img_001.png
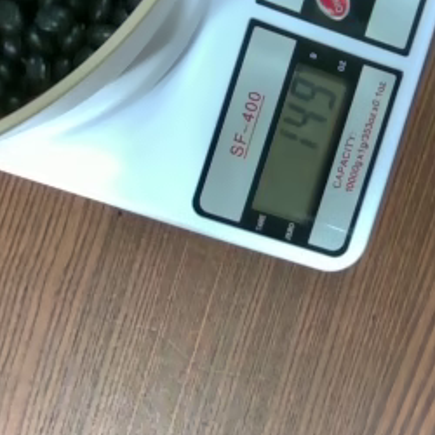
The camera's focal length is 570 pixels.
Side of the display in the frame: right.
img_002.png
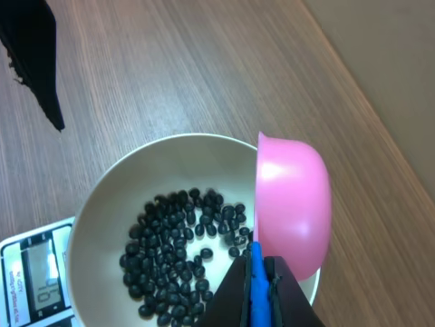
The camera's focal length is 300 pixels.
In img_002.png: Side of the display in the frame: left.
